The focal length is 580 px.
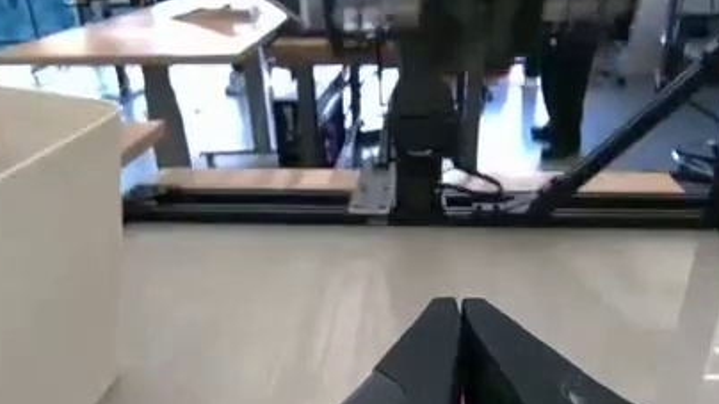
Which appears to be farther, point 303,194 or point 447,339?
point 303,194

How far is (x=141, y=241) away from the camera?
0.699 m

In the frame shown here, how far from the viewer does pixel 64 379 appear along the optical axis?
1.229ft

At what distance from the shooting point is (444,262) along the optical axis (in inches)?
24.32

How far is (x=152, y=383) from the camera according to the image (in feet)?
1.509

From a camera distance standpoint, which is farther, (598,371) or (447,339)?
(598,371)

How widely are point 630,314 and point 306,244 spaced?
35.4 cm

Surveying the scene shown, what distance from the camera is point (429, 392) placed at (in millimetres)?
67

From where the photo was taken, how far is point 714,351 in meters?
0.459

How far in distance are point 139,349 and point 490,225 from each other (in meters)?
0.406

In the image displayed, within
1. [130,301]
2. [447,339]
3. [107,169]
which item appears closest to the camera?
[447,339]

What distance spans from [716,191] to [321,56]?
1787 mm

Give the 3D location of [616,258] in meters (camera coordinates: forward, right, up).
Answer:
(0.609, 0.282, -0.062)

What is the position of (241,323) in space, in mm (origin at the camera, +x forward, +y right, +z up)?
(533, -107, -111)

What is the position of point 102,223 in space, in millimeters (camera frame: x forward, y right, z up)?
(400, -172, -15)

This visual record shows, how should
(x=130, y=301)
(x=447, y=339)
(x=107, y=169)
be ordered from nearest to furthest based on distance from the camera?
(x=447, y=339) < (x=107, y=169) < (x=130, y=301)

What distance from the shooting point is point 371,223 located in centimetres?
70.5

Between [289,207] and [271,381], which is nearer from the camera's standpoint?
[271,381]

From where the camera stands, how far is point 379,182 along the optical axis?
2.372 ft

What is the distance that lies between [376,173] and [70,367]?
0.432 m

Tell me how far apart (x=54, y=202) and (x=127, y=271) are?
31.1cm

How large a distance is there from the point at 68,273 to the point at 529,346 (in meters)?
0.347

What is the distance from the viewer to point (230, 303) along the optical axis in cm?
56.3
